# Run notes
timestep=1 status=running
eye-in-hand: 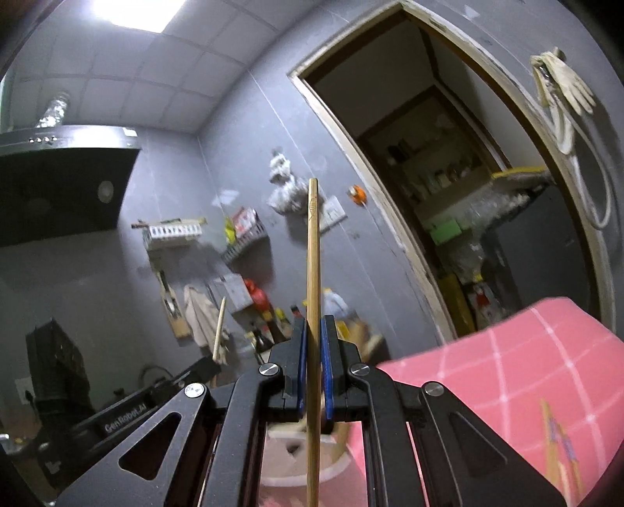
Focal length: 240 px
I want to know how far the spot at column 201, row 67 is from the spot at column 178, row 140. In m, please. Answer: 0.51 meters
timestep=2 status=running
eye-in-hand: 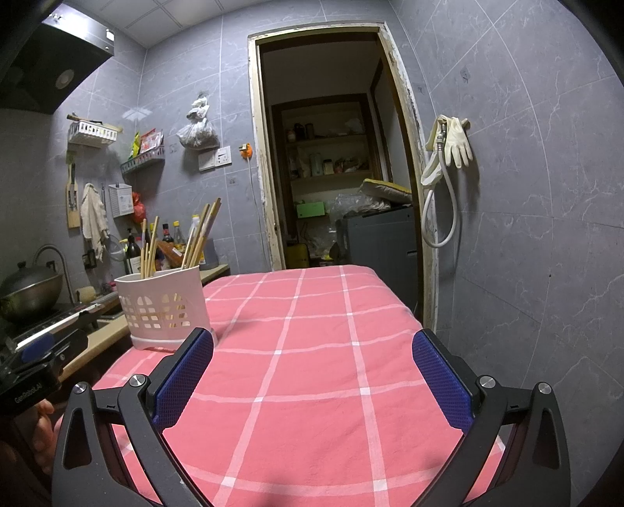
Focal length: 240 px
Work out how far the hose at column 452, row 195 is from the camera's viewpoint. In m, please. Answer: 0.81 meters
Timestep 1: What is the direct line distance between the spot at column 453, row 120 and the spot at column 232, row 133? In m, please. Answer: 1.75 meters
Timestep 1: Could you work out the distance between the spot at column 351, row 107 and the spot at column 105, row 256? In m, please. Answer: 1.95 meters
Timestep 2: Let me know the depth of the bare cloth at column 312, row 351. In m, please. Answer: 0.30 meters
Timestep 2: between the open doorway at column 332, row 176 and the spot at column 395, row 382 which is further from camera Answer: the open doorway at column 332, row 176
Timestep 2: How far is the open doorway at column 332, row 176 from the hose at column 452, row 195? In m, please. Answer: 1.54 meters
